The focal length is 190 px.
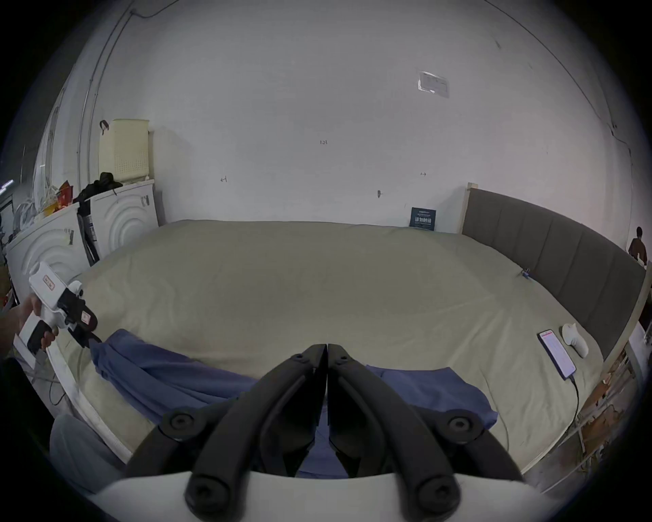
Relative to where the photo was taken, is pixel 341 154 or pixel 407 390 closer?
pixel 407 390

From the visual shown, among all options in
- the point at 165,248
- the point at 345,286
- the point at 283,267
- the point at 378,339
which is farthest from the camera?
the point at 165,248

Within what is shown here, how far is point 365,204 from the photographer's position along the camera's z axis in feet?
3.596

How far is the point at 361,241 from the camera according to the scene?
30.90 inches

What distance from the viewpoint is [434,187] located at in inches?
40.10

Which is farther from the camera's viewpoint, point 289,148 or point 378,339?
point 289,148

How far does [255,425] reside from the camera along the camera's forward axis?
4.1 centimetres

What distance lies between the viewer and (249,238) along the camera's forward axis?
78.1 cm

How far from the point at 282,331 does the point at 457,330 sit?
1.175ft

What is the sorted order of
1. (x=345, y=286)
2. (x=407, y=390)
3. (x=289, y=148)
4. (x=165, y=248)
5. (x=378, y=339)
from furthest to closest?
(x=289, y=148)
(x=165, y=248)
(x=345, y=286)
(x=378, y=339)
(x=407, y=390)

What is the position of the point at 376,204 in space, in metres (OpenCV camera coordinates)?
(0.297, -0.341, 1.090)

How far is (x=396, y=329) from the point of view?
0.349 meters

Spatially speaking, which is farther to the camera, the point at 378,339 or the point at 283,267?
the point at 283,267

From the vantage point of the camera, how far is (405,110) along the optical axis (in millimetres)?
834

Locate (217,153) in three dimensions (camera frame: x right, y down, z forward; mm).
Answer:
(-688, -683, 978)

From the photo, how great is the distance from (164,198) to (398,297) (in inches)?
65.47

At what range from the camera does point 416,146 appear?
926mm

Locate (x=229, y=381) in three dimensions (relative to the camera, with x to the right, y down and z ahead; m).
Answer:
(-0.133, 0.165, 0.212)

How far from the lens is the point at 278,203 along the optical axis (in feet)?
3.644

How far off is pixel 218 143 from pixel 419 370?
142.5 cm

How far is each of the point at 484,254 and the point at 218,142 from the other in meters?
1.578

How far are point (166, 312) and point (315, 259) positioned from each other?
0.451 m

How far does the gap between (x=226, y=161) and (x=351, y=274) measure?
1066mm
